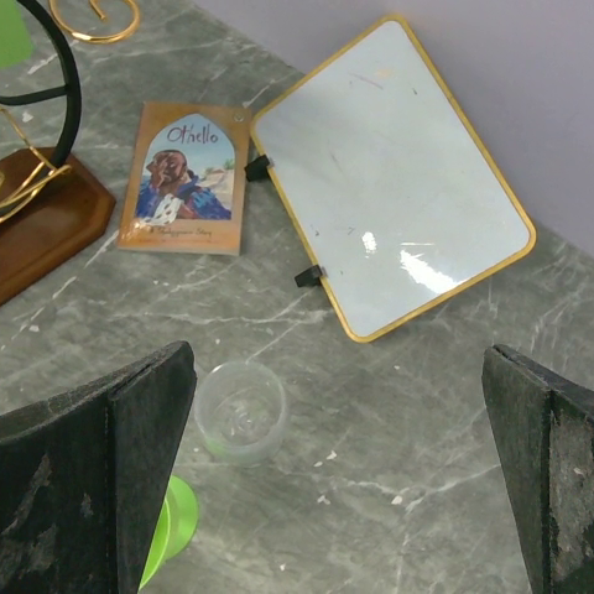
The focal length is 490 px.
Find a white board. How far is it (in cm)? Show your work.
Pixel: (391, 210)
Opposite edges: (299, 230), (472, 126)
Size in pixels = sqrt((472 - 299)^2 + (230 - 126)^2) = 202 px
True size ≈ 20.9 cm
Depth = focal length * true size / size in pixels = 490 * 20.9 / 202 = 50.7 cm
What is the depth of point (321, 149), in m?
0.535
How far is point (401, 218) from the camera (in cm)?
49.6
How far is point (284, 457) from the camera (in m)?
0.475
